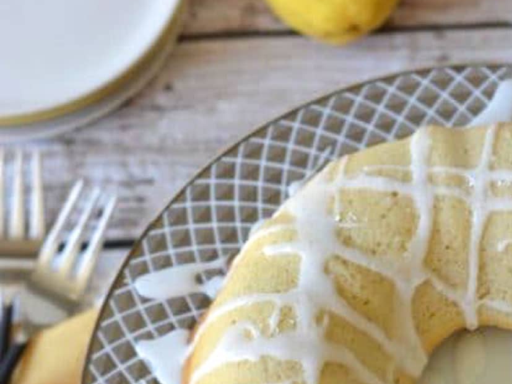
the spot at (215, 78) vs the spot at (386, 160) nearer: The spot at (386, 160).
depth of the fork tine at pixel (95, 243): 75.2 cm.
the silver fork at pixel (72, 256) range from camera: 74.7 cm.
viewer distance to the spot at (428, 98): 72.7 cm.
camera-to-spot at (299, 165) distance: 72.0 cm.
